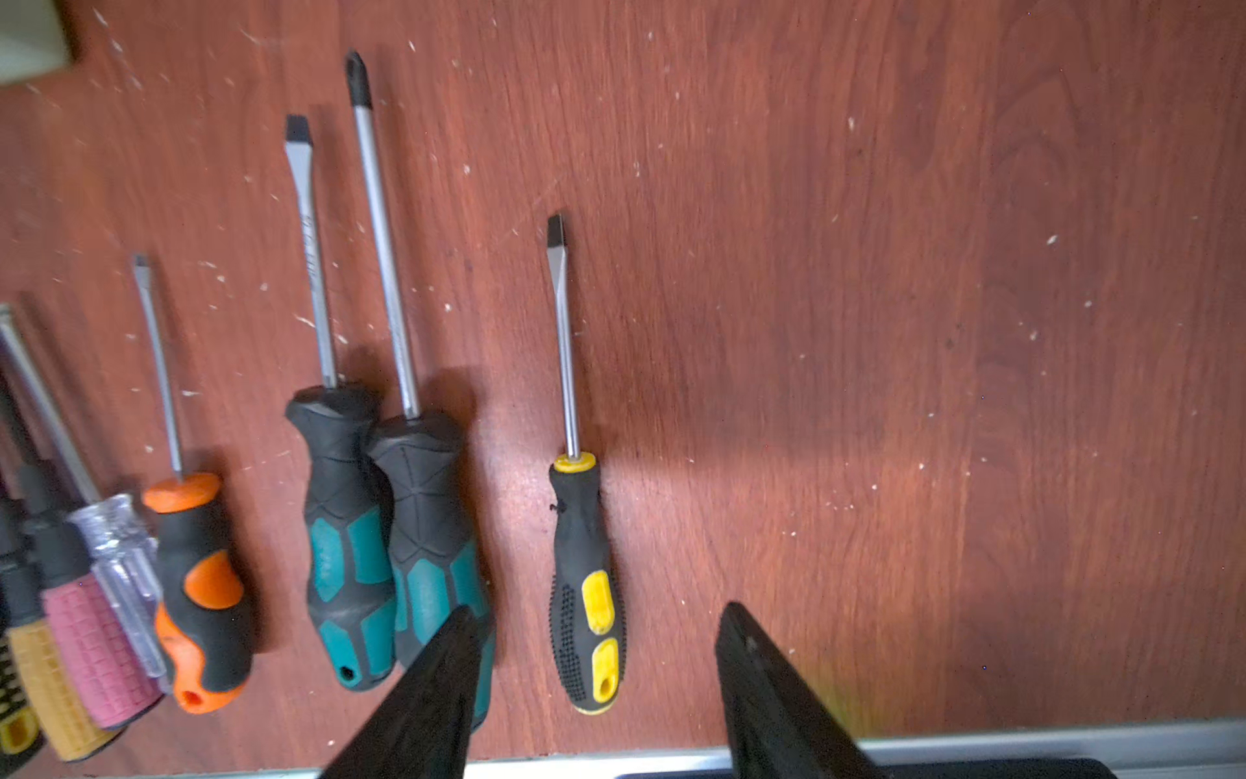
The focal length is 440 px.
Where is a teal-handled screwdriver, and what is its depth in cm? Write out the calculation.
Location: (331, 412)
Edges: (297, 115), (364, 689)
Size in pixels = sqrt((364 - 297)**2 + (689 - 115)**2) = 578 px
Real size ~ 17.3 cm
Distance = focal length * real size / size in pixels = 440 * 17.3 / 578 = 13.2 cm
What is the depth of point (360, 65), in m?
0.127
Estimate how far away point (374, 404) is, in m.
0.146
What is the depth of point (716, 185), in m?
0.139
